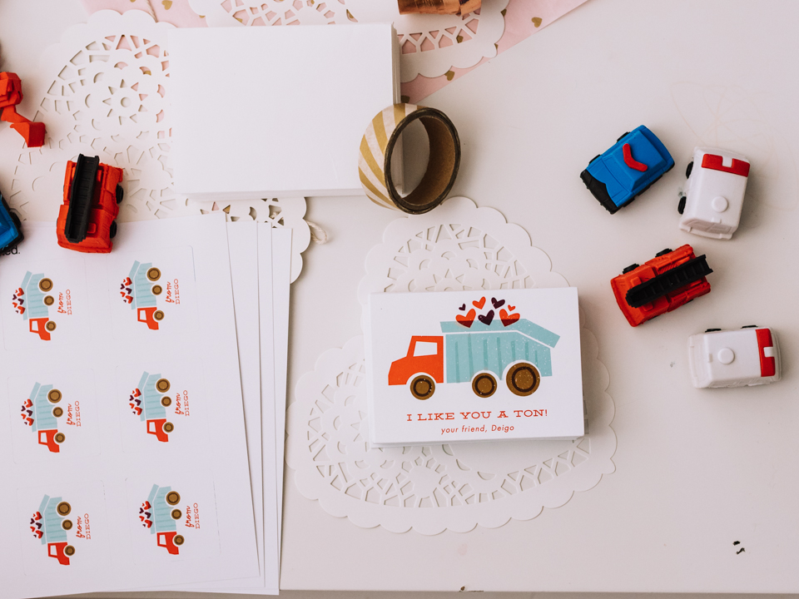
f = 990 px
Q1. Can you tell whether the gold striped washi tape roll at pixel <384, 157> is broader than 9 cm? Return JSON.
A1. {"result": false}

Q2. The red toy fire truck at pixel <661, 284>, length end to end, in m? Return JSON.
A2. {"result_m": 0.047}

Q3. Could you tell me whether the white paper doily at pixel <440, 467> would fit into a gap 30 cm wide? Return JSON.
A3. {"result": true}

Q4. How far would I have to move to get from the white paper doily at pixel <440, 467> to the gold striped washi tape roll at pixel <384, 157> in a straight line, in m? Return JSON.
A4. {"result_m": 0.154}

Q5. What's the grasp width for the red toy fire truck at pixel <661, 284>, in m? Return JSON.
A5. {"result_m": 0.025}

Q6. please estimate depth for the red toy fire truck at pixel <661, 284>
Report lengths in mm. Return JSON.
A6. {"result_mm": 471}

